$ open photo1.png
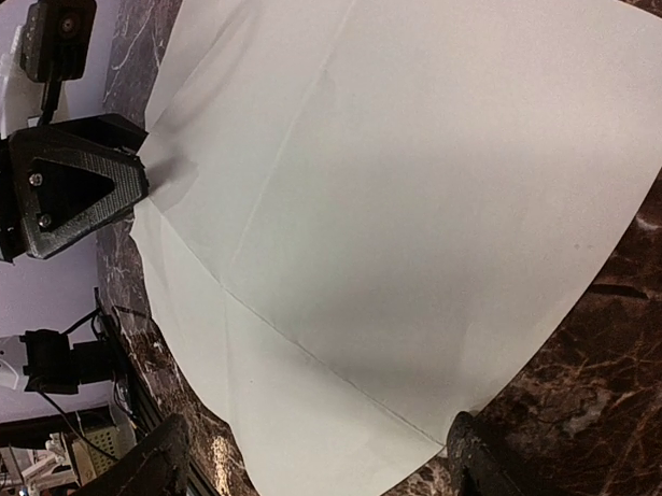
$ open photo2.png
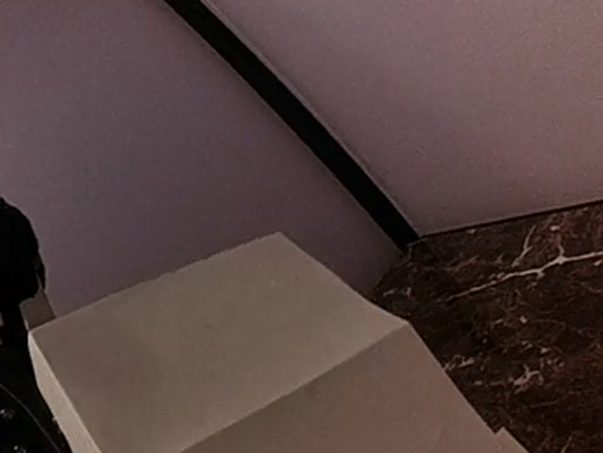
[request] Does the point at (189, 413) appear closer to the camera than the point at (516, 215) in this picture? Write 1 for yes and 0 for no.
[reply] 1
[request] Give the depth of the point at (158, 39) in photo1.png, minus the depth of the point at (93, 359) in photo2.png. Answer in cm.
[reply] 5.8 centimeters
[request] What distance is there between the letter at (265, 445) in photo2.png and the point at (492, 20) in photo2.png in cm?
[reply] 54.0 centimeters
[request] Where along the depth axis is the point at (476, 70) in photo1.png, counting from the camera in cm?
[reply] 8.6 centimeters
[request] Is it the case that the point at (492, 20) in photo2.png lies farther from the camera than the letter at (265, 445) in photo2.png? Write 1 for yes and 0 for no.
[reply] 1
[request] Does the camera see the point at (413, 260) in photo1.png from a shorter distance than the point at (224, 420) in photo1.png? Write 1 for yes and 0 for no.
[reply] 1
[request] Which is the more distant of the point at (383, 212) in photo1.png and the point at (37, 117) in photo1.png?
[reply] The point at (37, 117) in photo1.png
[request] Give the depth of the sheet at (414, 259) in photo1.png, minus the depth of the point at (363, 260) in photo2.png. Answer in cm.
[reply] -86.4 centimeters
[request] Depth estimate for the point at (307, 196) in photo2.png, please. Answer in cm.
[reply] 94.4 centimeters
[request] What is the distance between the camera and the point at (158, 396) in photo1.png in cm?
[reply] 32.4 centimeters
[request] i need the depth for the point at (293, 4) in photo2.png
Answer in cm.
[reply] 77.3 centimeters
